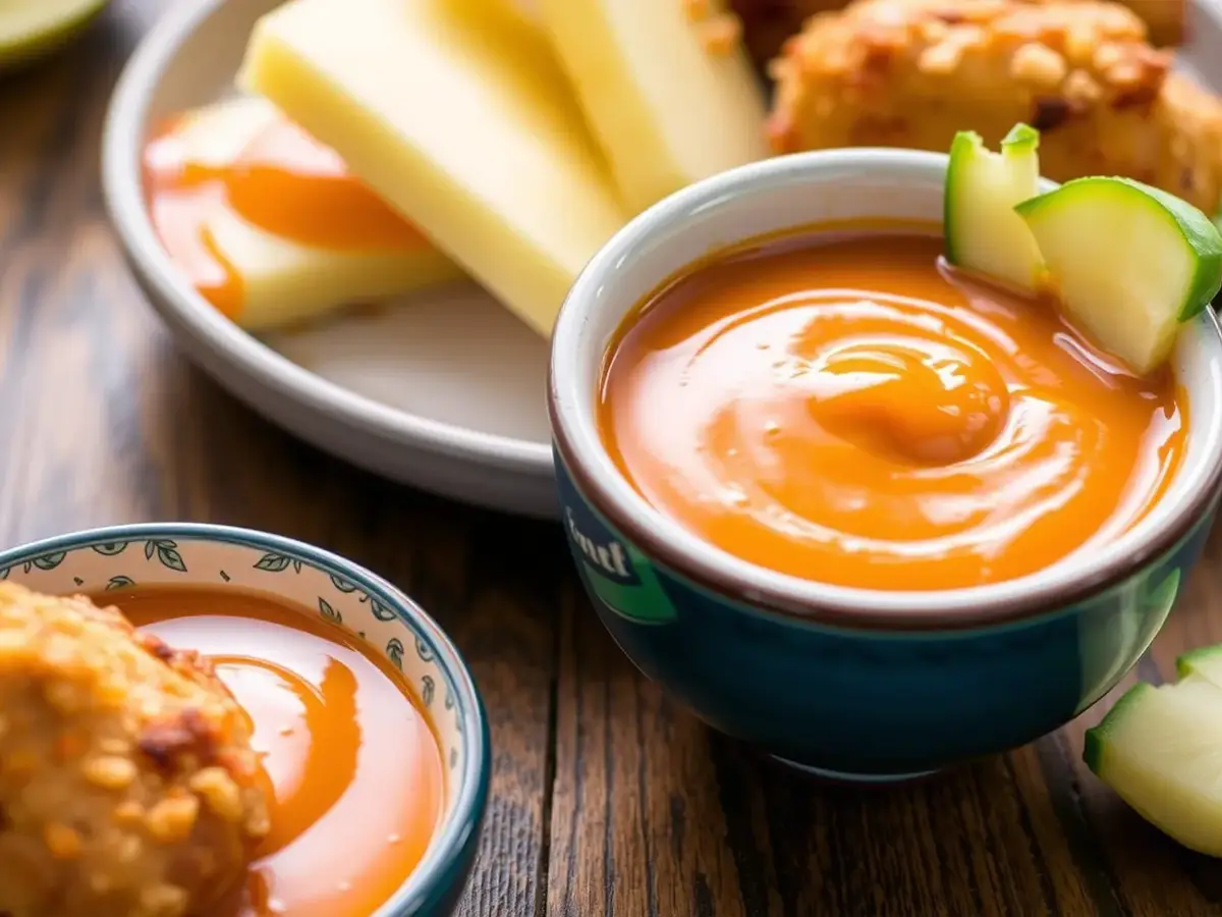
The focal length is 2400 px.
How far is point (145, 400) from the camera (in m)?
0.402
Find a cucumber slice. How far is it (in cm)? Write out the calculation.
Pixel: (992, 207)
Opposite edges: (979, 135), (996, 277)
Size in the image = √((996 − 979)² + (277 − 135)²) = 143 px
Real size ≈ 1.9 cm
Distance = focal length × real size / size in the image = 2400 × 1.9 / 143 = 31.9 cm
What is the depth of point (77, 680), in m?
0.268
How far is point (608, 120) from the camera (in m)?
0.391
